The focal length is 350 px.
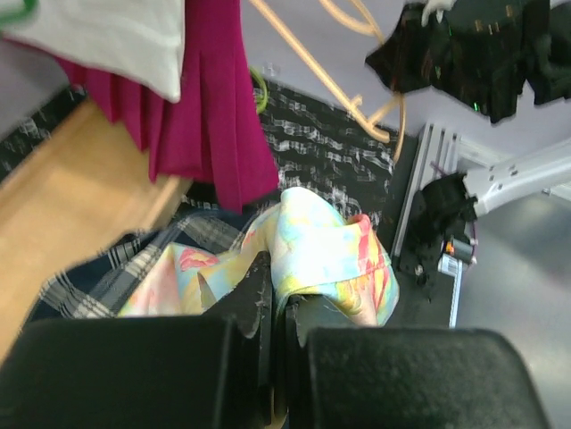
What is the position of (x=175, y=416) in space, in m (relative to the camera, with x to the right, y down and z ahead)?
(-0.010, 0.019, 0.032)

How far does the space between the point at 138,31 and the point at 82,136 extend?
381mm

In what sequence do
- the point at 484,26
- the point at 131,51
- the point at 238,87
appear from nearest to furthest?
1. the point at 484,26
2. the point at 131,51
3. the point at 238,87

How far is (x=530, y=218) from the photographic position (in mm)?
745

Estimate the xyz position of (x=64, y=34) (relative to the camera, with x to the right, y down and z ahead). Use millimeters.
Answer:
(-246, -203, 381)

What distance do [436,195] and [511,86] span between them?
0.834 feet

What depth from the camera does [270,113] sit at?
0.773m

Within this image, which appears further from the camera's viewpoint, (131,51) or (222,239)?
(222,239)

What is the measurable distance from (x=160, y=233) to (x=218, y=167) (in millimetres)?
148

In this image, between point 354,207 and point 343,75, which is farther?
point 343,75

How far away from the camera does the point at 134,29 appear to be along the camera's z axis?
1.112 ft

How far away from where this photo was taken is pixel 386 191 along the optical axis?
0.712m

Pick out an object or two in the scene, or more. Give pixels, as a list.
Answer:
- floral skirt (330, 241)

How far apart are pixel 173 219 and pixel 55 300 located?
26.5cm

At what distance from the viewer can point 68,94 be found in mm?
708

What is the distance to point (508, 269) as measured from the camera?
26.29 inches

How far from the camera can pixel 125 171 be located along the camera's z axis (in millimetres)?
629

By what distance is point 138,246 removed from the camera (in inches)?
15.30
